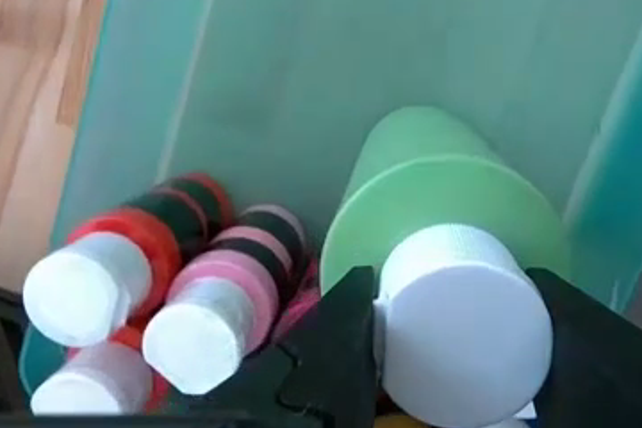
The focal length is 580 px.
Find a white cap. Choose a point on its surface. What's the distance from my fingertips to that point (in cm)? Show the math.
Where the fingertips would meet: pixel (446, 300), depth ≈ 11.0 cm
White cap: pixel (90, 282), depth ≈ 15.7 cm
Ahead = object depth - fingertip depth = 15.7 - 11.0 = 4.7 cm
Right of the fingertips ≈ -9.3 cm
Down from the fingertips ≈ 0.4 cm
Distance = sqrt(ahead^2 + right^2 + down^2) = sqrt(4.7^2 + (-9.3)^2 + 0.4^2) = 10.4 cm
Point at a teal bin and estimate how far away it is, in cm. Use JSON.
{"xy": [537, 0], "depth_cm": 23.0}
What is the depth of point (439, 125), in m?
0.175
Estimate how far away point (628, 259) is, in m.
0.197
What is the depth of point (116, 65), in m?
0.238
